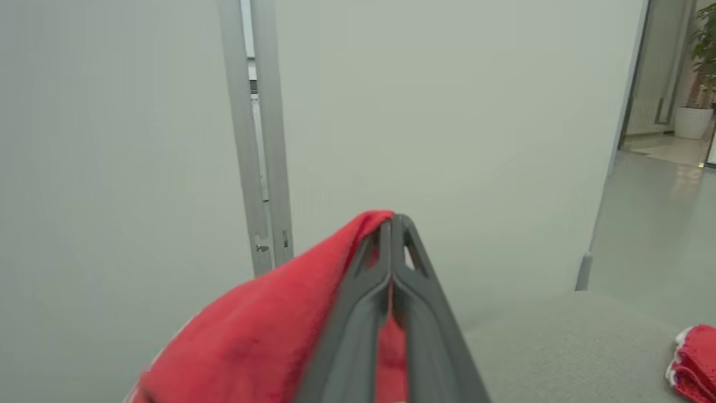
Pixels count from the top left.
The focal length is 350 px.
For this image, determine the depth of the spot at pixel column 315, row 69. Answer: roughly 595mm
what is distance of the spot at pixel column 605, row 22 to the camera Answer: roughly 820mm
checking depth order, the spot at pixel column 530, row 214 or the spot at pixel column 91, row 329 nearer the camera? Answer: the spot at pixel column 91, row 329
Is the spot at pixel column 413, row 61 at a shallower depth than the spot at pixel column 580, row 216? (yes/no) Answer: yes
